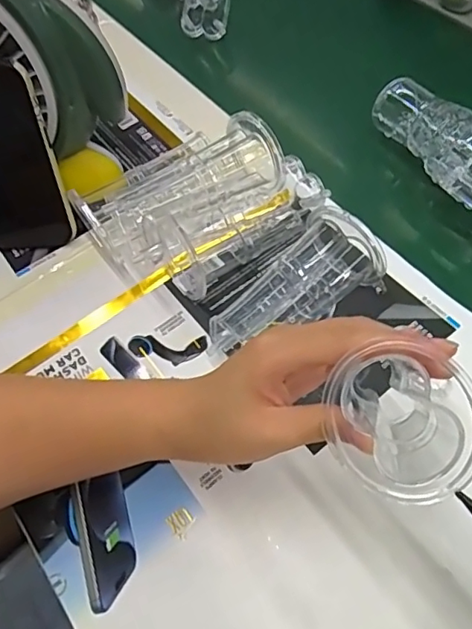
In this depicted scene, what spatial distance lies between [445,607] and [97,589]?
20.6 cm

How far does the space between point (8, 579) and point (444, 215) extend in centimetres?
49.7

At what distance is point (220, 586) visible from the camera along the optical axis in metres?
0.343

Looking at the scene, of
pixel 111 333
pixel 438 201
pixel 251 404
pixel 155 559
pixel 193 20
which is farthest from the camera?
pixel 193 20

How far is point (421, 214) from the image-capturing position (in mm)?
499

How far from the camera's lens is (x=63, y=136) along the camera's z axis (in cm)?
46.7

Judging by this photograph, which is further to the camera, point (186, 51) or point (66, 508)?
point (186, 51)

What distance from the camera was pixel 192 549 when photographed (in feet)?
1.158

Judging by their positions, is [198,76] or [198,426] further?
[198,76]

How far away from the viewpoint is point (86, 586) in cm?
34.7

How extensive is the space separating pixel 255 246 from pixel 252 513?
20.0 cm

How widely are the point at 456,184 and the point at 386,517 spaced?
0.254m

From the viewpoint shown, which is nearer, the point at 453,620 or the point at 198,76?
the point at 453,620

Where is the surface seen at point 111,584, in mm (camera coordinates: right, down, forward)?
(-75, 163, 346)

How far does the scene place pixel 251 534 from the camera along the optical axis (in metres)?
0.353

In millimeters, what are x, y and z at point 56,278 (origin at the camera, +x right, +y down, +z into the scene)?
(-149, -31, 464)

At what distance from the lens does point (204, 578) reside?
34.5cm

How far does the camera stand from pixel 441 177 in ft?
1.389

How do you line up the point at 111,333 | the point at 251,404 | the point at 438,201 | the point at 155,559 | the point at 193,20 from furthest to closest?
the point at 193,20, the point at 438,201, the point at 111,333, the point at 155,559, the point at 251,404

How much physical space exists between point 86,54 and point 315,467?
34.9 centimetres

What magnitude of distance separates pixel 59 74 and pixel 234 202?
16.8 cm

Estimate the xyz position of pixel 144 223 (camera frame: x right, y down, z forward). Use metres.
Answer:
(-0.067, -0.068, 0.404)

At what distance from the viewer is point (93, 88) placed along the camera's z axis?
445mm
